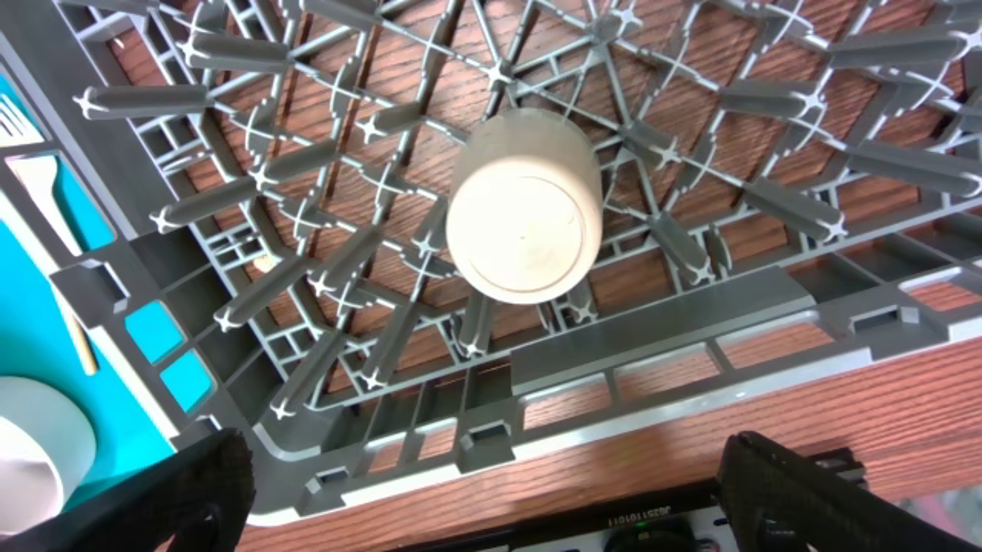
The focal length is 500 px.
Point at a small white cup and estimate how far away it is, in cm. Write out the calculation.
Pixel: (522, 223)
Opposite edges: (448, 206), (602, 206)
Span in pixels = 602 - 448 = 154 px
True span ≈ 5.4 cm
Depth = focal length * true span / span in pixels = 500 * 5.4 / 154 = 17.5 cm
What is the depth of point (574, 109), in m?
0.243
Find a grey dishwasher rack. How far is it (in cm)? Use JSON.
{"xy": [692, 331], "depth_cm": 25.7}
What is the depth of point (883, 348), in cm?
20.7
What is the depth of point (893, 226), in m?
0.264
